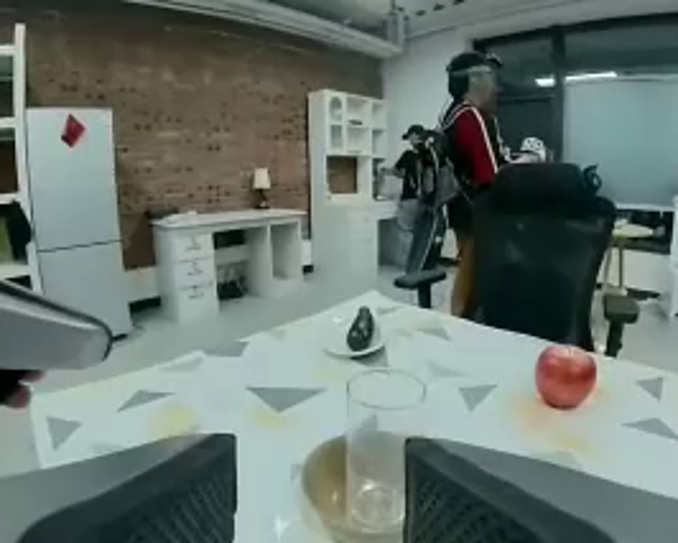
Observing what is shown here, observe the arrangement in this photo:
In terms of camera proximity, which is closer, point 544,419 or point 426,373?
point 544,419

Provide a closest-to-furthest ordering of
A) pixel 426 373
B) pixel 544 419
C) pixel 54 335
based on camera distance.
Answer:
pixel 54 335 → pixel 544 419 → pixel 426 373

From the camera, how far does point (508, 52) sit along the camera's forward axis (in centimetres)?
367.4

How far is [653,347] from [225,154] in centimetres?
361.0

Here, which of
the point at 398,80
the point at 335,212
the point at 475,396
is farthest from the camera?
the point at 398,80

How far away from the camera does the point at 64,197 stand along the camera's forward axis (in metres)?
1.96

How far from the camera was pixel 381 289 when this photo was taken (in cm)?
343.6

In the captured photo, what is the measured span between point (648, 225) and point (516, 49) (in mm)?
2243

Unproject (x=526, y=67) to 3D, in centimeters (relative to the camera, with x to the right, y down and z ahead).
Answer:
(200.2, -212.3, 357.4)

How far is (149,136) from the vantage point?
2798 mm

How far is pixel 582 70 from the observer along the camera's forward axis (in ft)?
10.43

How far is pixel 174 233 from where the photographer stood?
2567 millimetres

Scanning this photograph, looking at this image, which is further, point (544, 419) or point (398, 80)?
point (398, 80)

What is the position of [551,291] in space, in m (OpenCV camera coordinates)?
(0.720, 0.074, 1.229)

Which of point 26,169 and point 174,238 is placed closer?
point 26,169

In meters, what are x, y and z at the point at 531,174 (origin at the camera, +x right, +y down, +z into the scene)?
(0.676, -0.332, 1.259)

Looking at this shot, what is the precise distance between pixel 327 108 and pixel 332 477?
3.80 m

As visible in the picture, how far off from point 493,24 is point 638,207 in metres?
2.31

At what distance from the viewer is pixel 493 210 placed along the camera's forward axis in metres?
1.36

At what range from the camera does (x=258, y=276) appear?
10.761 feet

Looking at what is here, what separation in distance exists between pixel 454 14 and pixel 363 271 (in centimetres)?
295.6

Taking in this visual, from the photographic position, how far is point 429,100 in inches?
163.37

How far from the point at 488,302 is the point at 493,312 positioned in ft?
0.14
